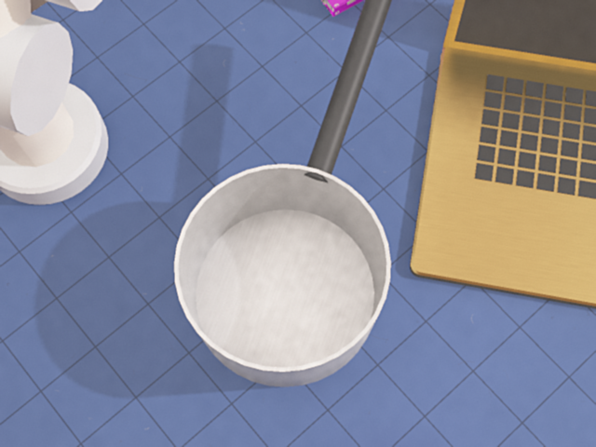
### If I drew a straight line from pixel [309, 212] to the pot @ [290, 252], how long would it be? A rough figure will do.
42mm

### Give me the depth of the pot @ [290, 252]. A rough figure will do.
743mm

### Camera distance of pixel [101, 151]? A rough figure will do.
761mm

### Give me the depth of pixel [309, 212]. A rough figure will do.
755mm

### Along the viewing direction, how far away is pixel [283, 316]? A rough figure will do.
723mm

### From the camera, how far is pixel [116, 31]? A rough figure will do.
827mm

